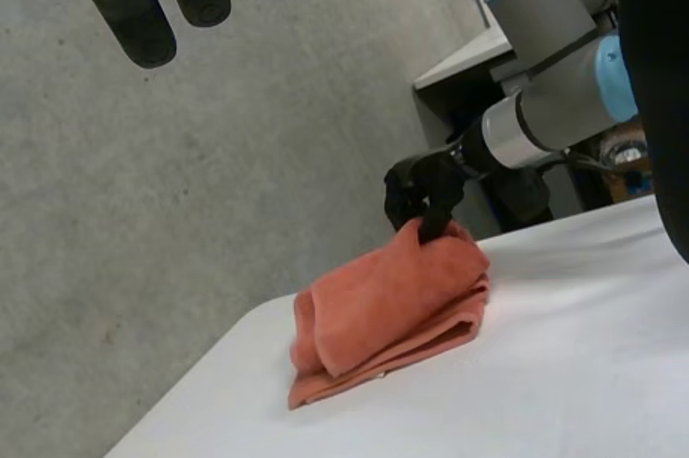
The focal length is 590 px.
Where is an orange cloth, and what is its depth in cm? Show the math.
Location: (406, 303)
Opposite edges: (296, 338), (487, 262)
Apparent size = sqrt((487 - 296)**2 + (338 - 262)**2) = 206 px
Physical size ~ 20.9 cm
Depth = focal length * physical size / apparent size = 590 * 20.9 / 206 = 59.9 cm
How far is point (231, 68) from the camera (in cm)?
106.6
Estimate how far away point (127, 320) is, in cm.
75.2
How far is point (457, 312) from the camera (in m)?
0.571
